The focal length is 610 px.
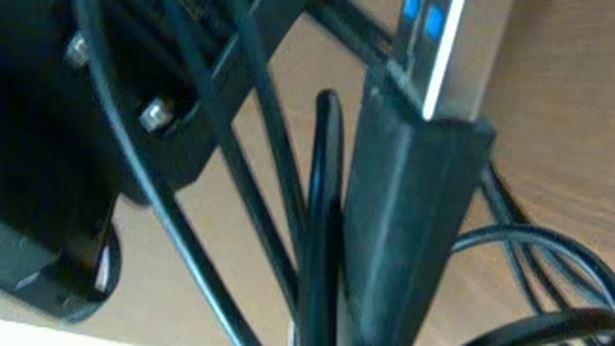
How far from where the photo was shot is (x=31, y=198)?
12.7 centimetres

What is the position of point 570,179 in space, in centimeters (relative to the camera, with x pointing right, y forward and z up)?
(22.0, 49.3, -0.5)

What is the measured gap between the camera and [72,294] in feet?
0.445

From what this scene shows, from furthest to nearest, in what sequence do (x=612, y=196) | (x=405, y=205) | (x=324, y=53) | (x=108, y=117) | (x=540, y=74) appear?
(x=324, y=53) → (x=540, y=74) → (x=612, y=196) → (x=108, y=117) → (x=405, y=205)

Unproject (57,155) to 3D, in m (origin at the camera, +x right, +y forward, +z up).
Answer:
(-0.054, 0.138, 0.004)

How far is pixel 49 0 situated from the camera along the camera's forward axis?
12.0cm

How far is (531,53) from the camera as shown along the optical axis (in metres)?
0.621

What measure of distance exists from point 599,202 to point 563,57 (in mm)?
172

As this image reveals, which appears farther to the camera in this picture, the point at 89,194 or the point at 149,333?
the point at 149,333

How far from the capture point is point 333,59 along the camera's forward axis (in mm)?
890

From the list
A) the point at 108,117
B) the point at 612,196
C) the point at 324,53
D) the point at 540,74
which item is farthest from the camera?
the point at 324,53

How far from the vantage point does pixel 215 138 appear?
143mm

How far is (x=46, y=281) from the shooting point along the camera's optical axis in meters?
0.131

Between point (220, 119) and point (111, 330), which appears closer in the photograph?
point (220, 119)

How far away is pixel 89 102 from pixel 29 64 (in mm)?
13

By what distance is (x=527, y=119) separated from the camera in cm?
59.3

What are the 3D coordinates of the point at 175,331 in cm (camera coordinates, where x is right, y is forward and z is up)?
(-19.8, 93.5, -24.3)

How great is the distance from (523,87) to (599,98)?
14.0 cm

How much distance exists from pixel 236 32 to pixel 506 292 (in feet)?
1.579

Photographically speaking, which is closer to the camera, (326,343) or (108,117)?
(326,343)

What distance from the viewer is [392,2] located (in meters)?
0.887
